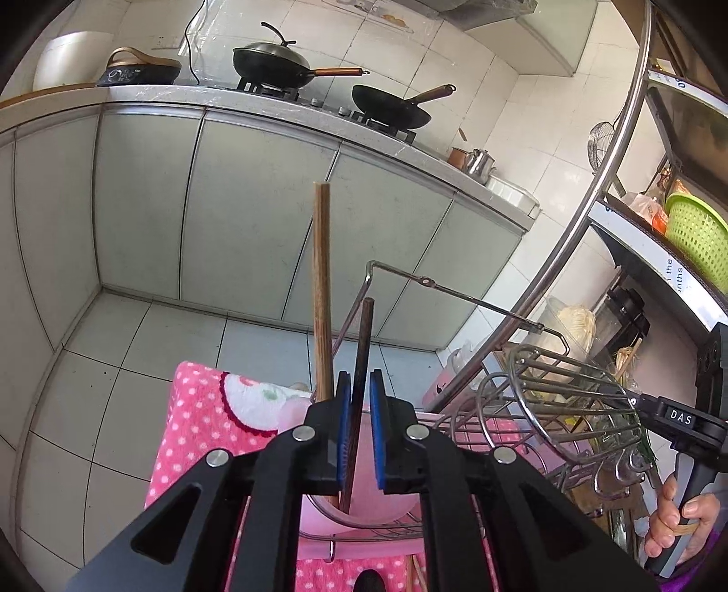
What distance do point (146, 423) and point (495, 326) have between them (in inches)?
49.88

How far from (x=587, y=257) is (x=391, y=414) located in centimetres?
96.8

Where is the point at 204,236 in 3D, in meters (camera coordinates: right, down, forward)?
(-0.482, -0.223, 0.745)

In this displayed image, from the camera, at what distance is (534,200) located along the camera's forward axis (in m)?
0.883

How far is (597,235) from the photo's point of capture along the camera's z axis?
65.7 centimetres

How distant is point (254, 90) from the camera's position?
70.7 centimetres

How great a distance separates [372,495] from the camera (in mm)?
112

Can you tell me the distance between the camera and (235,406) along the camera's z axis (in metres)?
0.264

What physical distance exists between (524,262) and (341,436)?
1.107 m

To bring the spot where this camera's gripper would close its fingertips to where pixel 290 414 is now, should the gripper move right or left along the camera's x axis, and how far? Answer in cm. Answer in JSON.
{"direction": "left", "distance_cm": 7.1}

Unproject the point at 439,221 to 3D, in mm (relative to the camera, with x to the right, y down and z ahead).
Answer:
(255, -289, 870)

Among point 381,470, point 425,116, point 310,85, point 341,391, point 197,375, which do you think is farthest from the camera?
point 310,85

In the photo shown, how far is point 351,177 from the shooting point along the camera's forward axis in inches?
28.84

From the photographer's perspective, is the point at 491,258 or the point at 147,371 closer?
the point at 147,371

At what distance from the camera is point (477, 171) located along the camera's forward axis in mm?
1010

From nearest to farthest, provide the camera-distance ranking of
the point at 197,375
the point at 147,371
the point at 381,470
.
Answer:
the point at 381,470, the point at 197,375, the point at 147,371

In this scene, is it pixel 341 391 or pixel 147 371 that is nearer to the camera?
pixel 341 391

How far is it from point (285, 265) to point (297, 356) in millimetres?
340

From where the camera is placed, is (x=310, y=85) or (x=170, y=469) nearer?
(x=170, y=469)

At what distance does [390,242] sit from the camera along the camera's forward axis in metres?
0.891

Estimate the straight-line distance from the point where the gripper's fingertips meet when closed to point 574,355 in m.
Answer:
0.467

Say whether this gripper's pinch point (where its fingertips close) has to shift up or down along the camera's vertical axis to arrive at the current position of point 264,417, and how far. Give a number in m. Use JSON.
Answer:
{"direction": "down", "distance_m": 0.081}

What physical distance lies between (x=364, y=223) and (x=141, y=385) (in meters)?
0.854

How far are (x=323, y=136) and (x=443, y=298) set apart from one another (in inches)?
29.77

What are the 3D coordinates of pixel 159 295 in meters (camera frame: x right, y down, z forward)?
(-0.742, -0.050, 0.837)

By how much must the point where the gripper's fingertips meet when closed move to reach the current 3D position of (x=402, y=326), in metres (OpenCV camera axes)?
(0.170, 0.040, 1.036)

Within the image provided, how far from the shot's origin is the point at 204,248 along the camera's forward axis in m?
0.772
